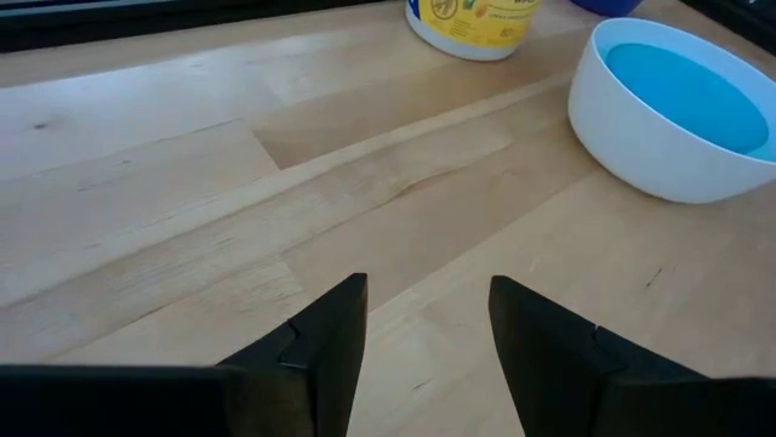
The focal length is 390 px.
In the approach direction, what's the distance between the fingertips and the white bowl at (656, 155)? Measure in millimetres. ~139 millimeters
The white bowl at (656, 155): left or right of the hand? right
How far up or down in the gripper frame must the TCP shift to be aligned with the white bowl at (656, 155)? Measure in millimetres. up 13 millimeters
